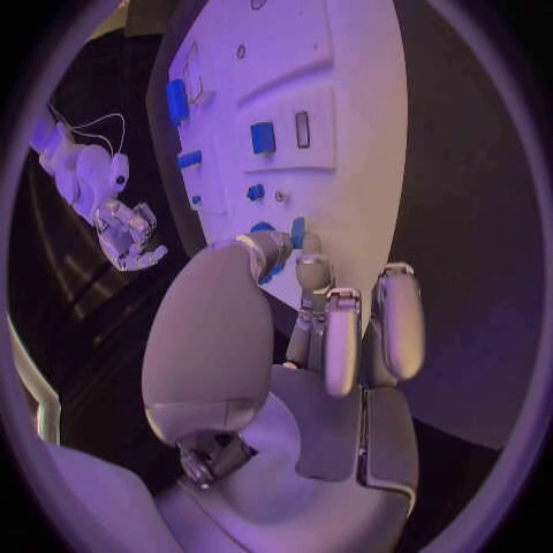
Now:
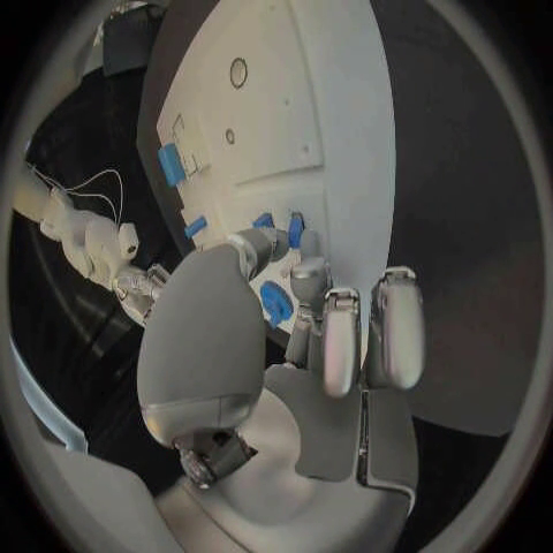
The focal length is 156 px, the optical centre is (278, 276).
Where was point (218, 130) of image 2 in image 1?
[229, 52]
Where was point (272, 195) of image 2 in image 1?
[275, 104]
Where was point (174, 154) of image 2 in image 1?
[181, 88]
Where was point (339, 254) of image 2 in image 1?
[345, 167]
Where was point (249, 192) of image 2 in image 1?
[251, 109]
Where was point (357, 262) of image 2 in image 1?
[367, 177]
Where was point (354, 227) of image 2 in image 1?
[364, 132]
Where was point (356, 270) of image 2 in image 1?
[365, 189]
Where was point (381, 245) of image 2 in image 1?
[395, 155]
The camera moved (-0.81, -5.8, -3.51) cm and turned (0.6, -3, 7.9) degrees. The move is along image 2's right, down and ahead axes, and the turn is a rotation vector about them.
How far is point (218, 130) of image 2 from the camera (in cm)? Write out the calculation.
In image 1: (229, 52)
Lens distortion: too large to triangulate
Estimated depth ≈ 13.8 cm
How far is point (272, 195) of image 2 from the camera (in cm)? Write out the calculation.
In image 1: (275, 104)
Lens distortion: too large to triangulate
Estimated depth ≈ 14.6 cm
